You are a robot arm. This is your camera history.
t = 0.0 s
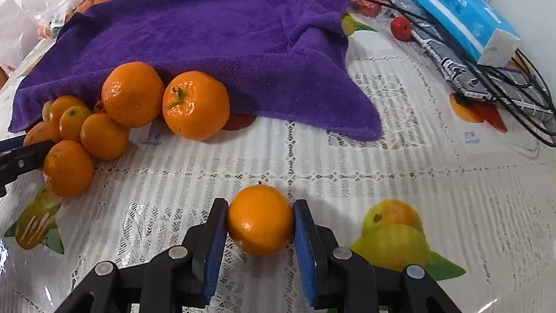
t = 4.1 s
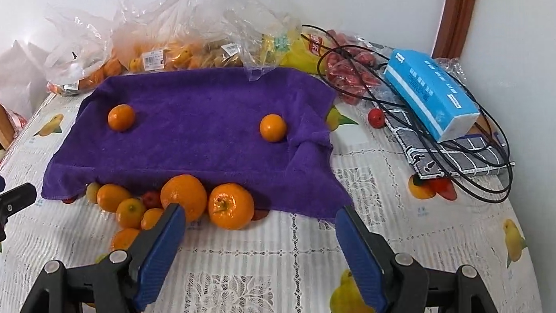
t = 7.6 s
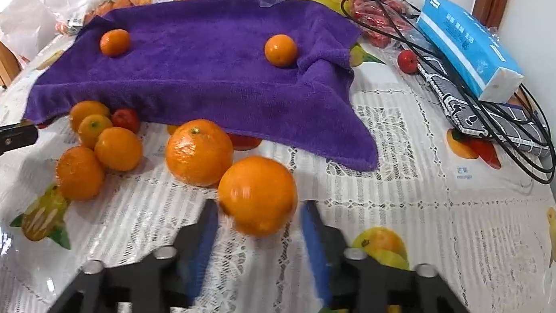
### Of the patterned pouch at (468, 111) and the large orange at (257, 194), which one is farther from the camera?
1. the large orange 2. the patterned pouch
2. the patterned pouch

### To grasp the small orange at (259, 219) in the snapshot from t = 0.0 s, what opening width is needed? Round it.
1 inch

